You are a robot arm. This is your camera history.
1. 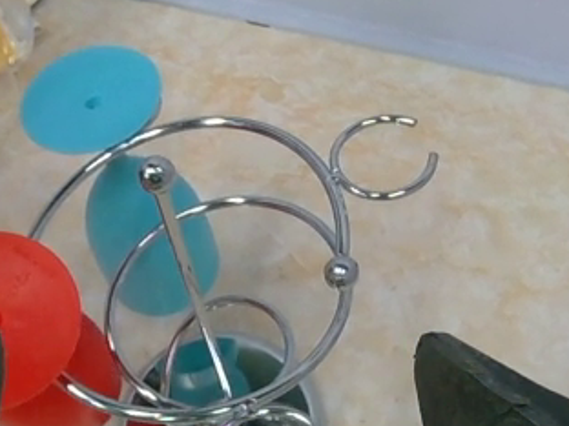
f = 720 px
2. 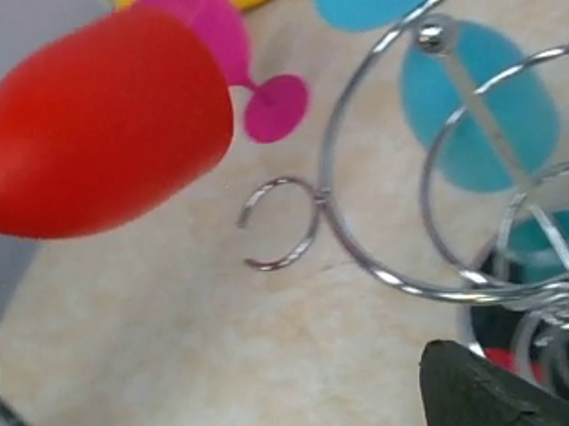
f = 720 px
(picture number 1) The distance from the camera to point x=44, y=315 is 28 centimetres.
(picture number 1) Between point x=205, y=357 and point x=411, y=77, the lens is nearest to point x=205, y=357.
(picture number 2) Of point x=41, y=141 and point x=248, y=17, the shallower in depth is point x=41, y=141.
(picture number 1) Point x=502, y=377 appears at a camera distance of 12 centimetres.
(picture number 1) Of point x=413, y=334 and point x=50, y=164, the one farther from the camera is point x=50, y=164.
